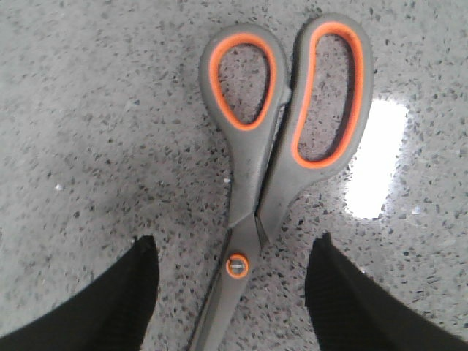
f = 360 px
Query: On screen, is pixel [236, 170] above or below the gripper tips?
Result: In the picture, pixel [236, 170] is above the gripper tips.
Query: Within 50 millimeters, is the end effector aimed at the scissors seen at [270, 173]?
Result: Yes
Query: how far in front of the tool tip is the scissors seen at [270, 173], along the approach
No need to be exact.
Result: Estimated 6 centimeters.
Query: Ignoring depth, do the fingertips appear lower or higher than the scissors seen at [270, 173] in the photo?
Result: The fingertips are lower in the photo.
